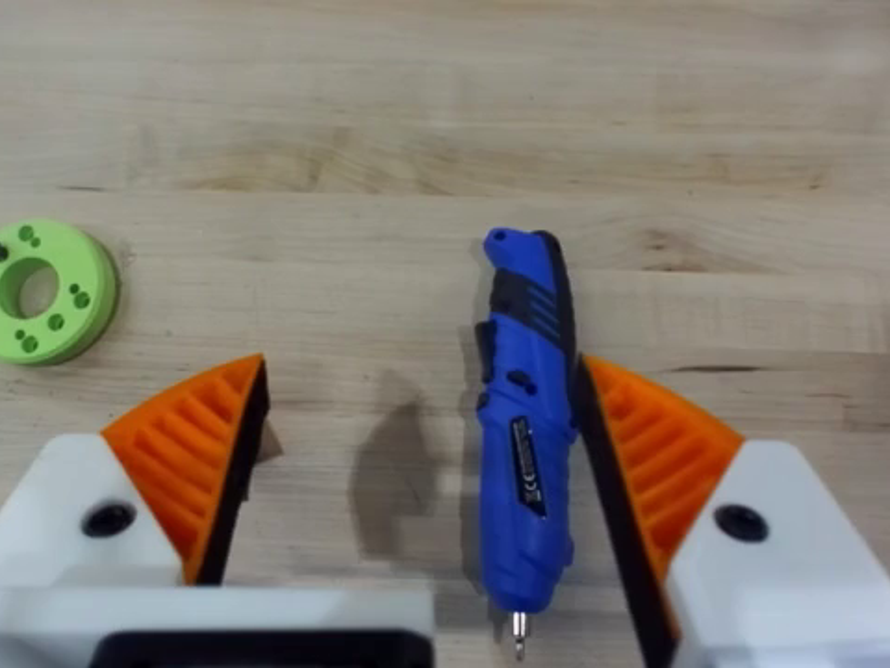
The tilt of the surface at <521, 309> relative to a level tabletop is 9 deg.
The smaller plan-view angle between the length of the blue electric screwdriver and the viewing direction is 2 deg.
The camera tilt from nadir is 11 deg.
